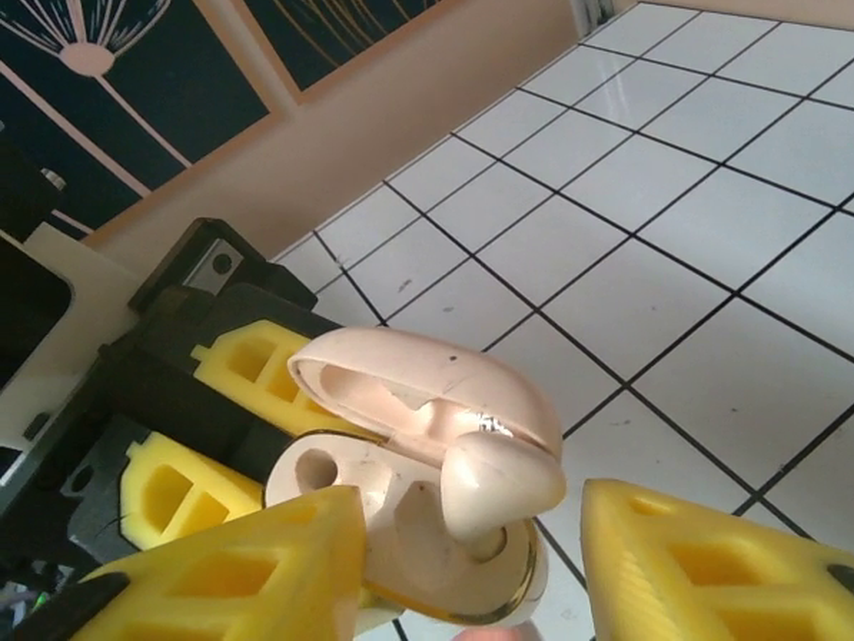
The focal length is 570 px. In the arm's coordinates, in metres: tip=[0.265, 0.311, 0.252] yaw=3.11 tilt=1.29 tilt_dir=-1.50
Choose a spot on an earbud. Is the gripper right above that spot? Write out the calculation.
Earbud: at (501, 480)
Where the gripper would land: (469, 512)
Offset right in the picture: about 0.009 m
Offset up in the picture: about -0.002 m
Picture right, in the arm's axes = (cos(yaw), sin(yaw)) = (cos(3.11), sin(3.11)) = (-1.000, 0.032)
Picture up, in the arm's axes = (-sin(yaw), cos(yaw)) = (-0.032, -1.000)
Move = offset right * picture right + offset up * picture up = 0.009 * (-1.000, 0.032) + (-0.002) * (-0.032, -1.000) = (-0.009, 0.002) m
Target = tip + move = (0.265, 0.311) + (-0.009, 0.002) = (0.256, 0.313) m
Distance to move = sqrt((-0.009)^2 + 0.002^2) = 0.009 m
Lined up (within 0.02 m)? 0.009 < 0.02, so yes
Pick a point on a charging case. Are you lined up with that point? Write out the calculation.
Charging case: at (421, 391)
Where the gripper would land: (469, 512)
Offset right in the picture: about -0.002 m
Offset up in the picture: about 0.014 m
Picture right, in the arm's axes = (cos(yaw), sin(yaw)) = (cos(3.11), sin(3.11)) = (-1.000, 0.032)
Picture up, in the arm's axes = (-sin(yaw), cos(yaw)) = (-0.032, -1.000)
Move = offset right * picture right + offset up * picture up = -0.002 * (-1.000, 0.032) + 0.014 * (-0.032, -1.000) = (0.002, -0.014) m
Target = tip + move = (0.265, 0.311) + (0.002, -0.014) = (0.267, 0.297) m
Distance to move = sqrt(0.002^2 + (-0.014)^2) = 0.014 m
Lined up (within 0.02 m)? 0.014 < 0.02, so yes
